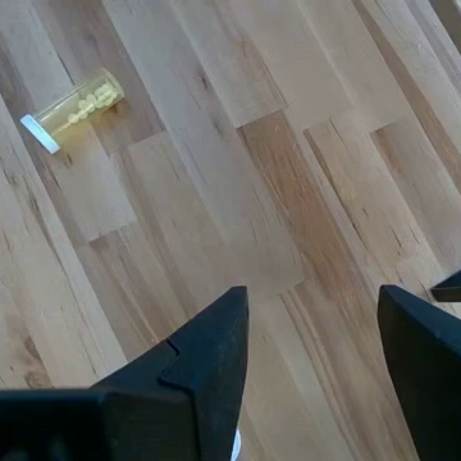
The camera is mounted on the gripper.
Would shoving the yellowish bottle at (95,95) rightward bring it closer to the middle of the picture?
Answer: Yes.
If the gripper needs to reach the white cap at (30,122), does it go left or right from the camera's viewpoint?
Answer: Left.
